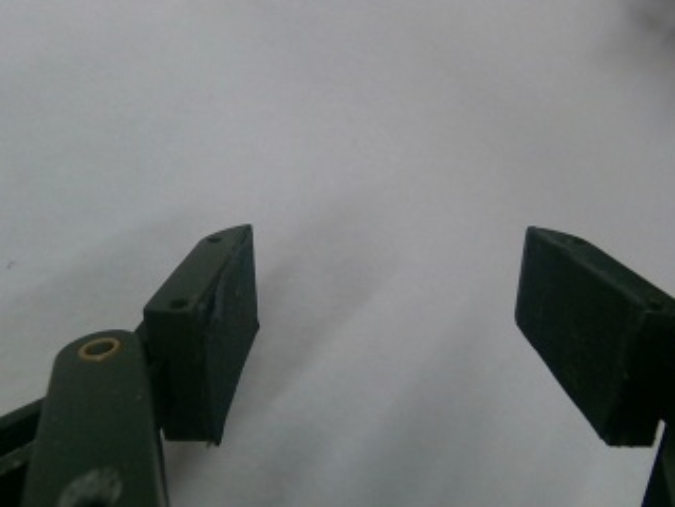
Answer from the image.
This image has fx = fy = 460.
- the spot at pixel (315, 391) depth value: 127 mm
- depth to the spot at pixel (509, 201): 182 mm
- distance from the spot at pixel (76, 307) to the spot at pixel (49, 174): 38 mm
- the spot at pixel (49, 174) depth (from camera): 123 mm
